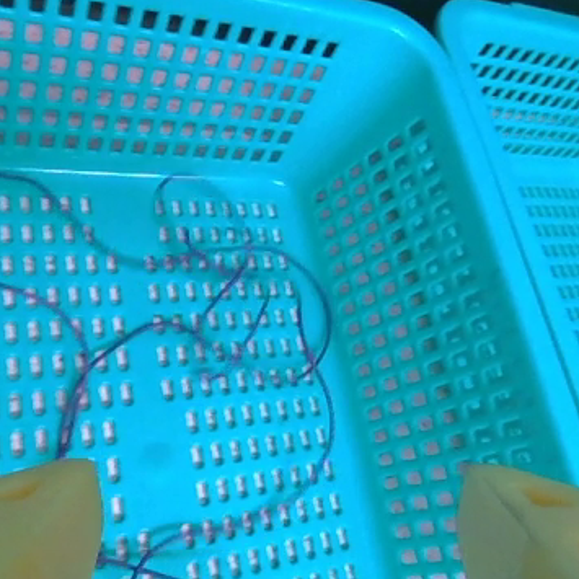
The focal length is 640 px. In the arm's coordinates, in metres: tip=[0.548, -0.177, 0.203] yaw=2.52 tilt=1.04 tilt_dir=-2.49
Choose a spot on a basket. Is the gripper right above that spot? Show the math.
Basket: pixel (402, 279)
Spot straight below the gripper: (68, 559)
Error right in the picture ≈ 0.123 m
Error up in the picture ≈ 0.119 m
Picture right, in the arm's axes = (cos(yaw), sin(yaw)) = (cos(2.52), sin(2.52)) = (-0.813, 0.582)
Picture up, in the arm's axes = (-sin(yaw), cos(yaw)) = (-0.582, -0.813)
Move = error right × picture right + error up × picture up = 0.123 × (-0.813, 0.582) + 0.119 × (-0.582, -0.813) = (-0.169, -0.025) m
Goal = tip + move = (0.548, -0.177) + (-0.169, -0.025) = (0.379, -0.202) m
Distance to move = √((-0.169)² + (-0.025)²) = 0.171 m
Lined up (within 0.02 m)? 0.171 ≥ 0.02, so no
